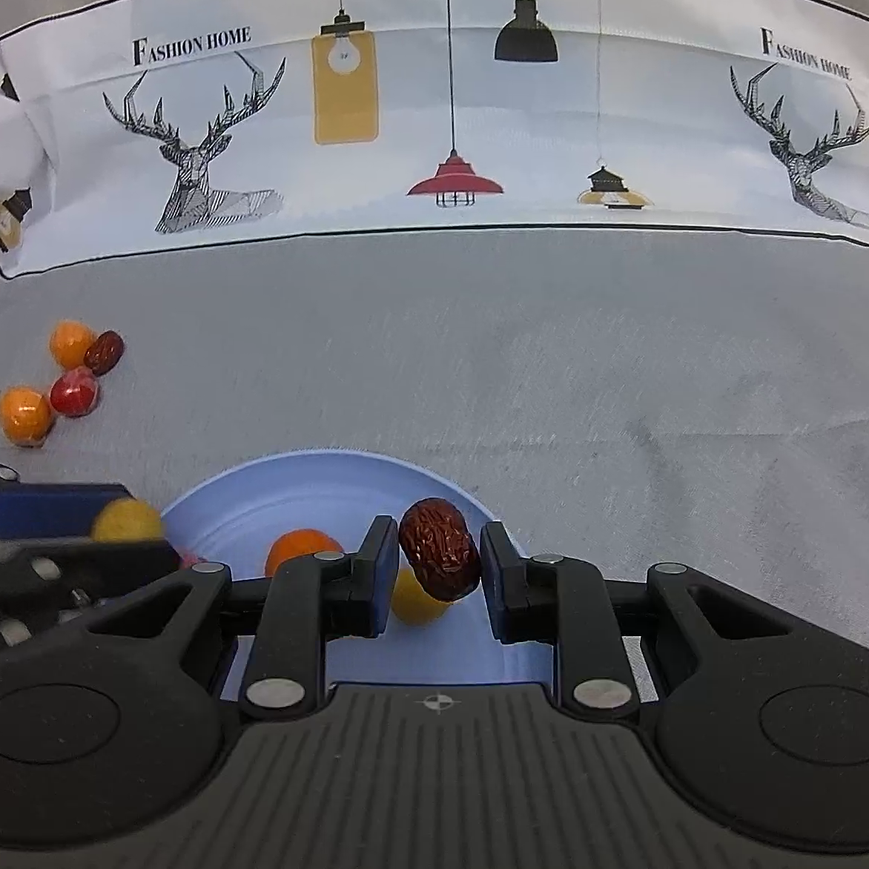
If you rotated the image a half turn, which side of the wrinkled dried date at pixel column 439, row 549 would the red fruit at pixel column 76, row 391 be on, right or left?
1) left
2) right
2)
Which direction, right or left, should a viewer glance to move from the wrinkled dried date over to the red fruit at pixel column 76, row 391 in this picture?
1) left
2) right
1)
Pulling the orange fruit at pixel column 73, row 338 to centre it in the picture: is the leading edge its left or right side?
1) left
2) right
2)
